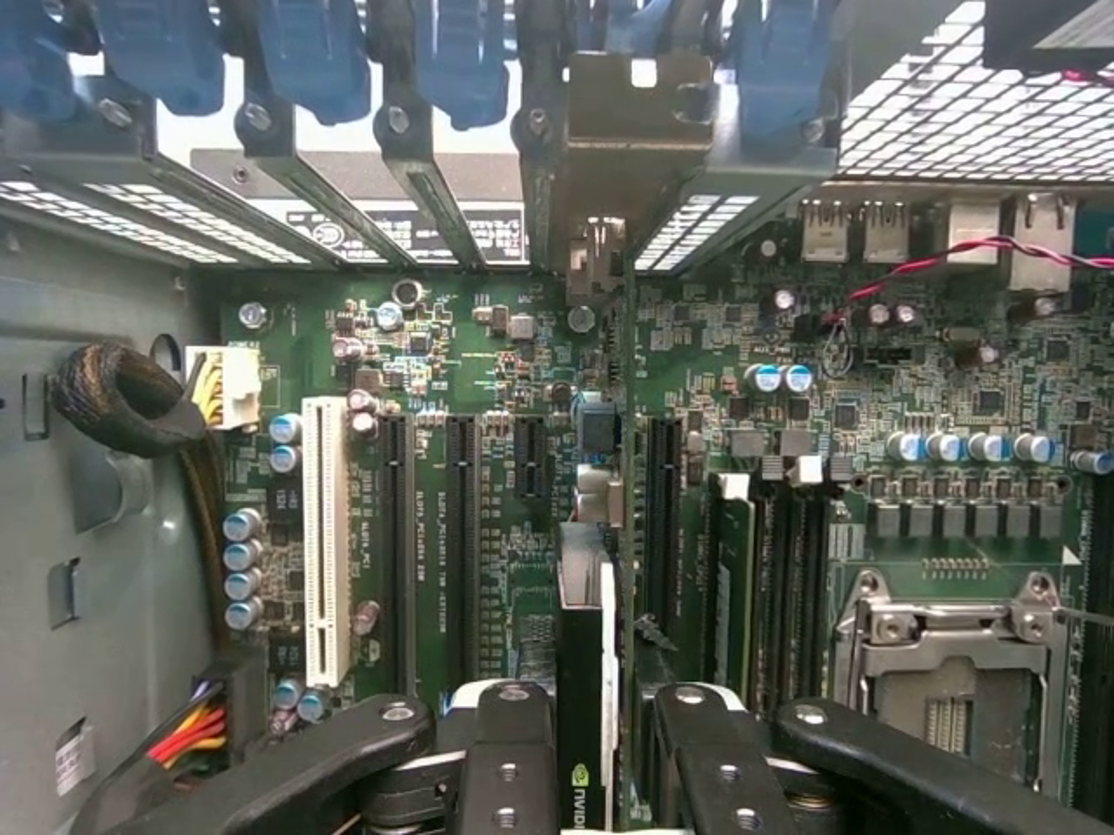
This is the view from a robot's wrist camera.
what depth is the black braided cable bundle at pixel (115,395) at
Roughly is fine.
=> 15 centimetres.
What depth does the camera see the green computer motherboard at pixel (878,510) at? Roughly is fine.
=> 21 centimetres.
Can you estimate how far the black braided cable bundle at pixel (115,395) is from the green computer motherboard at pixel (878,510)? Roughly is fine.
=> 21 centimetres.
